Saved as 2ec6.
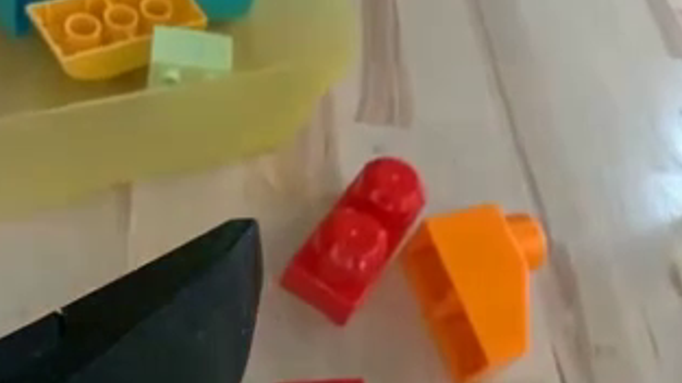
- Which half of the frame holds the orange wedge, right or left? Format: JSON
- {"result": "right"}
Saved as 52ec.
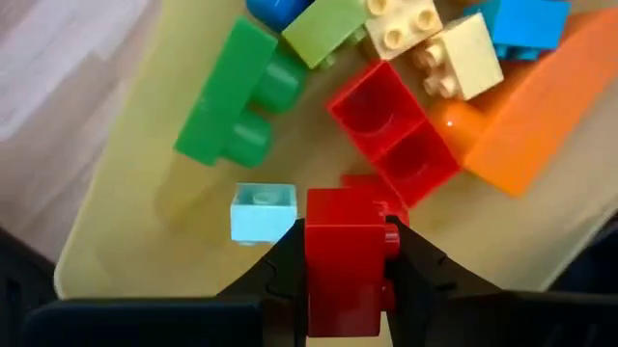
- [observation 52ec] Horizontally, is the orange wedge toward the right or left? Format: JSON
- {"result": "right"}
